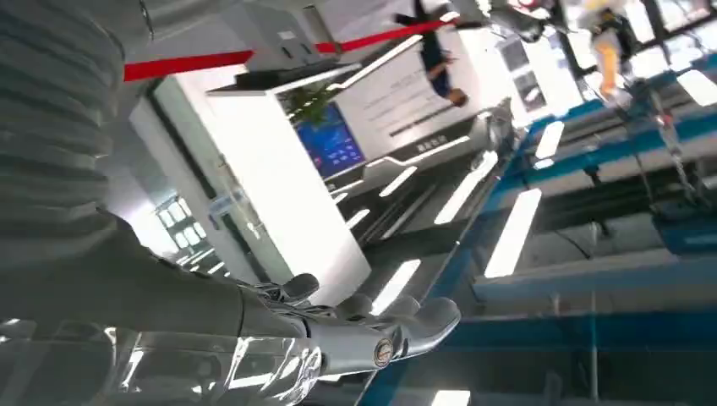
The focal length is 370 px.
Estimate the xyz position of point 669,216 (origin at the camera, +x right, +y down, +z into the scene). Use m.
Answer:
(1.355, 0.049, 1.580)

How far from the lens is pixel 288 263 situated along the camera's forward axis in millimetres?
3351

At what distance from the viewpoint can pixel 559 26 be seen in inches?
64.63

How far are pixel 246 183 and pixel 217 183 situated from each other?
34.6 cm

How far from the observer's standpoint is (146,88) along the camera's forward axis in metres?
3.264

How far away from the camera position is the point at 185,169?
3.538 metres

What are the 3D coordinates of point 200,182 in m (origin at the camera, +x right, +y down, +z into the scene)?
(-1.519, -0.225, 3.498)

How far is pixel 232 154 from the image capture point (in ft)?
10.412

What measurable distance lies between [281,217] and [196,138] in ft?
3.365

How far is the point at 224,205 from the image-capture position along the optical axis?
3418 mm

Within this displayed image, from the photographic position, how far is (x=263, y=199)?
3.294 m

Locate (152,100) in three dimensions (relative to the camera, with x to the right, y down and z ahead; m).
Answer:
(-1.896, -0.969, 3.330)

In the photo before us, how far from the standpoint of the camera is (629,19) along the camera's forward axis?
59.61 inches

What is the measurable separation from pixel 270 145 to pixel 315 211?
78.9 cm

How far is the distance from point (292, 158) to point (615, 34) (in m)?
2.803

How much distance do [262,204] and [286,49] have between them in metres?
2.221

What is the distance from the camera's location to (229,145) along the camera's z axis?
3.184 meters

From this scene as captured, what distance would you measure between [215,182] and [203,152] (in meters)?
0.284
